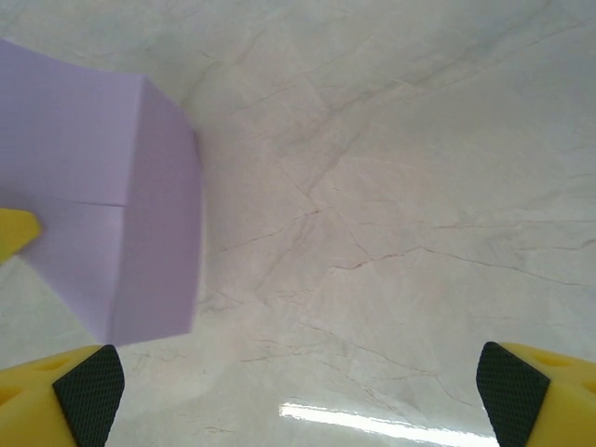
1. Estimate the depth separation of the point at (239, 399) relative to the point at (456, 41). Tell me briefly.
6.9 cm farther.
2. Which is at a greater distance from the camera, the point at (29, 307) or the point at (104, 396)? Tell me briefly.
The point at (29, 307) is deeper.
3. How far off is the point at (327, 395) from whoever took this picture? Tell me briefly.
Close to 27.9 cm.
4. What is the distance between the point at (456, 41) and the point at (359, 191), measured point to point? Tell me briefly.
It comes to 12.1 cm.
